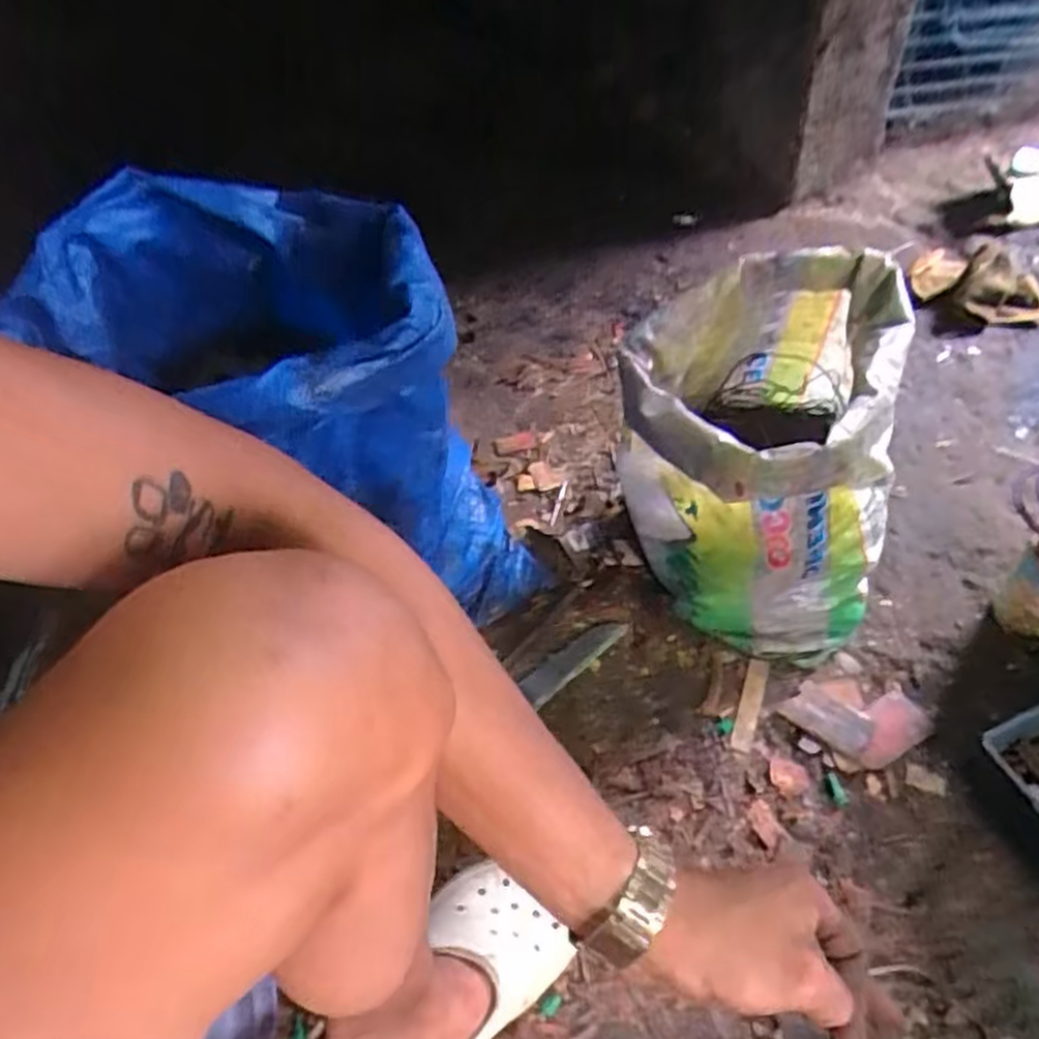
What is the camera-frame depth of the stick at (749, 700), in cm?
80.5
